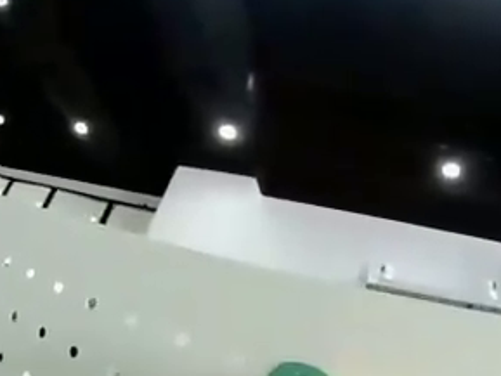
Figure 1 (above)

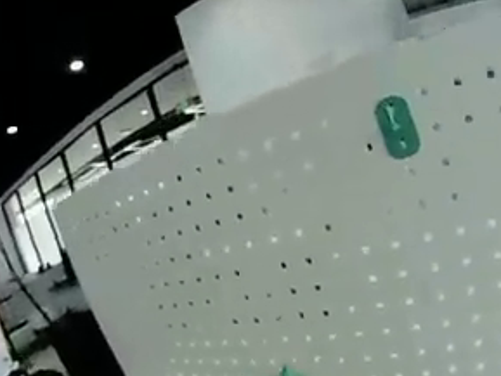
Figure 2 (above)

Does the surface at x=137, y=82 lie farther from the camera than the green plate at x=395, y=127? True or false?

True.

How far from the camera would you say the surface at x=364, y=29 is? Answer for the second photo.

Around 2.40 m.

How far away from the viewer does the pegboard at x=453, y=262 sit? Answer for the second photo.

Around 0.24 m.

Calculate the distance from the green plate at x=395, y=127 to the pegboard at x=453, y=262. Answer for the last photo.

Around 0.11 m.

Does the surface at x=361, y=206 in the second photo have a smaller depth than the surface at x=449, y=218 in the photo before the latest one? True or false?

True.

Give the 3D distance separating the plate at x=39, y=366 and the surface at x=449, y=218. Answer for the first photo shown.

Around 2.99 m.

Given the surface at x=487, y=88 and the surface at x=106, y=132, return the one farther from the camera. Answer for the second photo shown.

The surface at x=106, y=132.

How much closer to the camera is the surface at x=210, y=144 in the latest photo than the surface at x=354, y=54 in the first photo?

1.65 m.

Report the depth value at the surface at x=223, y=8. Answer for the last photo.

Around 2.75 m.

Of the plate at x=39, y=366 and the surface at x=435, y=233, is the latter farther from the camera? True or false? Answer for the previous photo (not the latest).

True.

